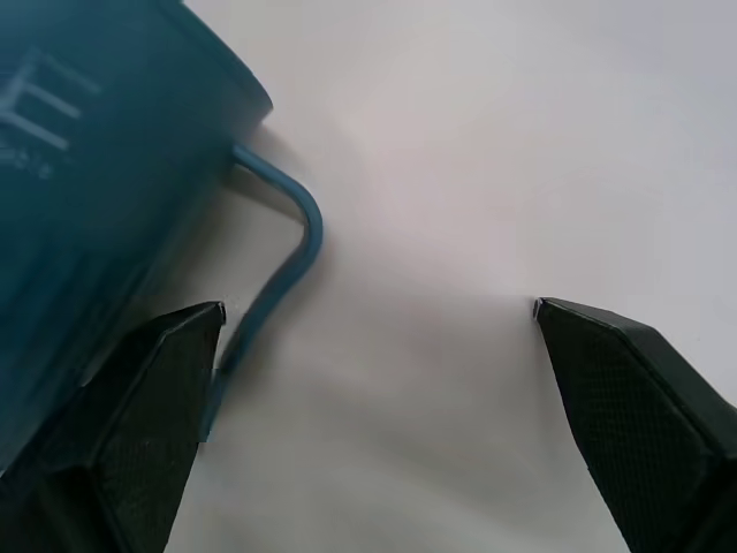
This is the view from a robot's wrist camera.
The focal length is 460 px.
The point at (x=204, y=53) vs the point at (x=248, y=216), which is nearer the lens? The point at (x=204, y=53)
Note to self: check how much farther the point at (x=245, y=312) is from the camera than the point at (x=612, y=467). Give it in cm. 2.8 cm
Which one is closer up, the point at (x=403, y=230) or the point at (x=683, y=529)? The point at (x=683, y=529)
